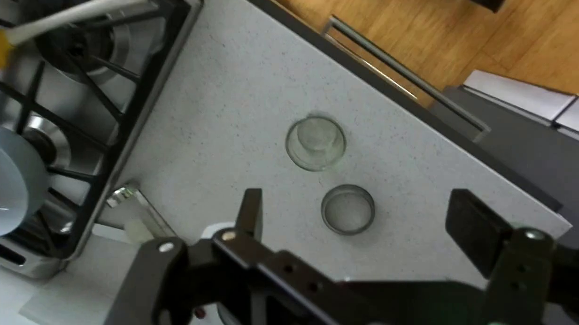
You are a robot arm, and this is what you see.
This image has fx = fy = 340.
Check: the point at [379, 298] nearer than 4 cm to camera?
no
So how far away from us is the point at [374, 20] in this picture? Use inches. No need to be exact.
Looks like 53 in.
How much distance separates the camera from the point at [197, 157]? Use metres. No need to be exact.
That's 0.57 m.
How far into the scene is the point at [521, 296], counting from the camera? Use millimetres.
The depth is 81 mm.
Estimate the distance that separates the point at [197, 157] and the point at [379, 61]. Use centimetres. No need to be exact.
Straight line: 34 cm.
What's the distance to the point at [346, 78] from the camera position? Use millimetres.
Close to 505 mm.
